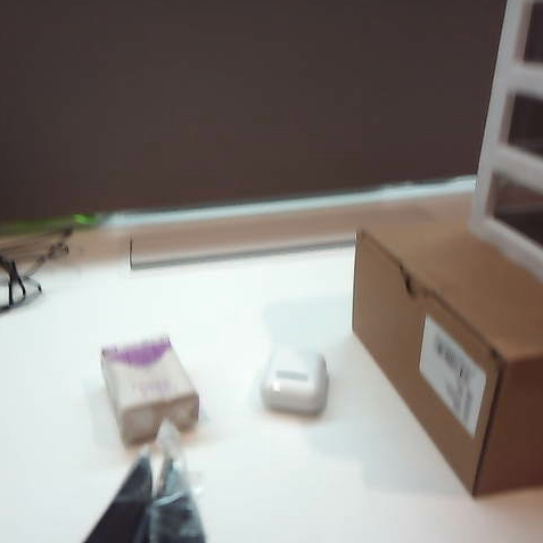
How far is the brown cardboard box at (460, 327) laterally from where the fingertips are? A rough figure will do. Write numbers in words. right by one hundred forty-six millimetres
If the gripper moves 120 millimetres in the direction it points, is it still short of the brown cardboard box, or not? yes
